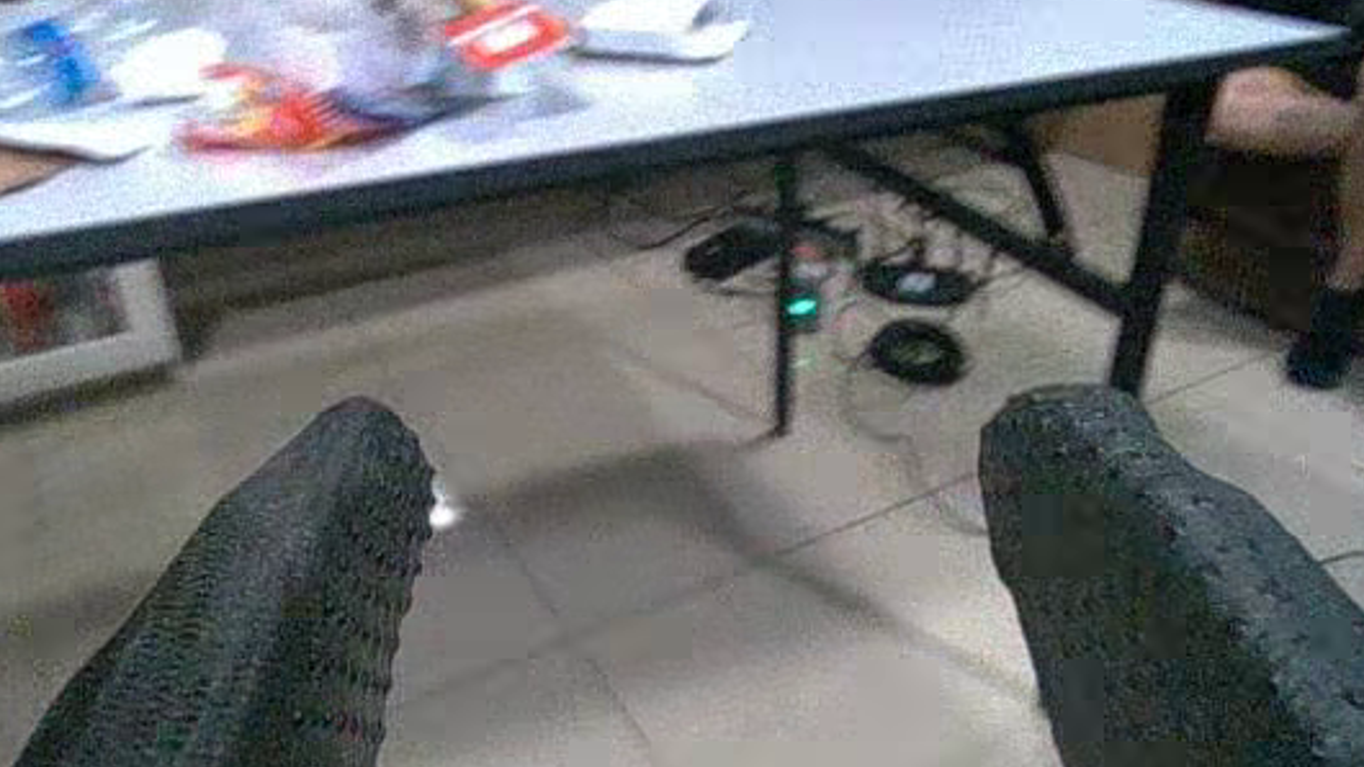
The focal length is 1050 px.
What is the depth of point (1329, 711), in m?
0.06
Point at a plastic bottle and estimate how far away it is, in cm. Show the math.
Pixel: (47, 68)
Edge pixels: (51, 19), (77, 105)
Apparent span = √((77 - 51)² + (105 - 19)²) = 90 px
Real span ≈ 5.3 cm
Distance = focal length × real span / apparent span = 1050 × 5.3 / 90 = 61.8 cm
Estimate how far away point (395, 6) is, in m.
0.56
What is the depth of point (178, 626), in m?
0.07
